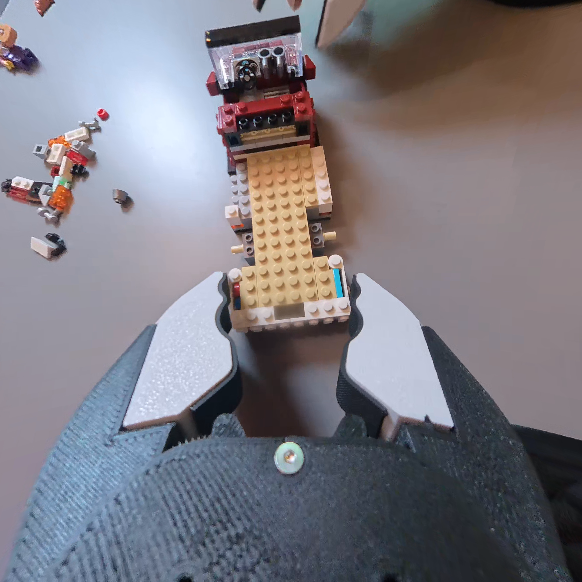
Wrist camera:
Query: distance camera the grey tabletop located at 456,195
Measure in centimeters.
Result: 15.8 cm
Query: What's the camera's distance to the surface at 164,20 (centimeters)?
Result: 21.9 cm
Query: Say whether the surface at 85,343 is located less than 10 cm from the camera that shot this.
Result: no
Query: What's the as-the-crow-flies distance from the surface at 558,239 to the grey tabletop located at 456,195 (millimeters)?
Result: 62 mm
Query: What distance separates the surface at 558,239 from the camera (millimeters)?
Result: 146 mm
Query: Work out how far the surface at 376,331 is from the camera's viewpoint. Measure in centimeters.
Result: 8.7 cm
